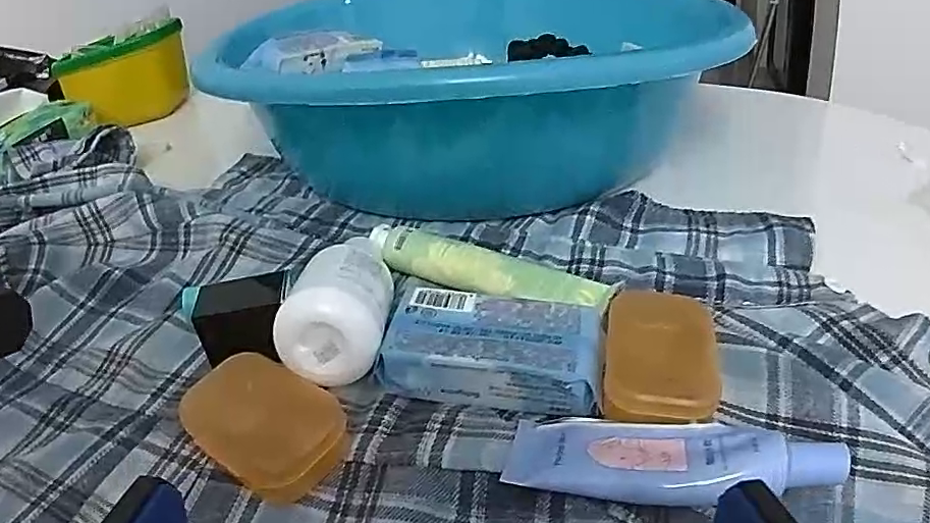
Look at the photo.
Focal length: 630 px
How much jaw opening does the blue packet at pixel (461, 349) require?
1.6 inches

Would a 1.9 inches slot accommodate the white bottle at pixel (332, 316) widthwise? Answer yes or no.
yes

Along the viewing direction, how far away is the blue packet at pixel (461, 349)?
8.5 inches

